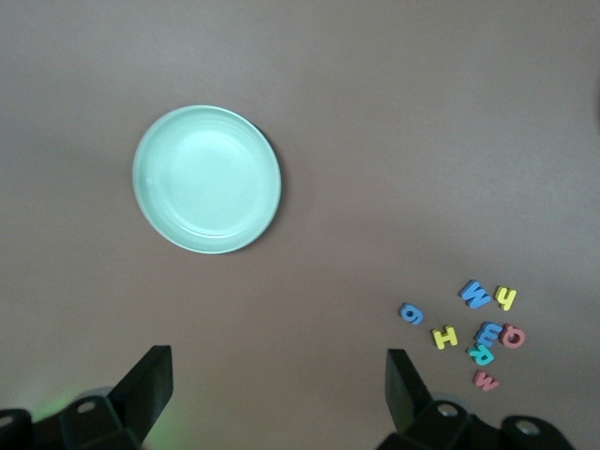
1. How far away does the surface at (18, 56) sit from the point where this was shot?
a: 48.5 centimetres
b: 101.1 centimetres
a
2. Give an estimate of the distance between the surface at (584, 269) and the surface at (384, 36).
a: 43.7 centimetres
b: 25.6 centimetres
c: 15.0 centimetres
a
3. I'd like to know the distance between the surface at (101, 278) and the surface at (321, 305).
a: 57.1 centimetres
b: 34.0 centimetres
b
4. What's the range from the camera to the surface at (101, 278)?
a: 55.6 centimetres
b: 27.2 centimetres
a
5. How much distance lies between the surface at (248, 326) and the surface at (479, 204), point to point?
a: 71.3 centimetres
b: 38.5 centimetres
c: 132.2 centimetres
b
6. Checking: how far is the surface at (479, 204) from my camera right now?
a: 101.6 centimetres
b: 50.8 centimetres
b
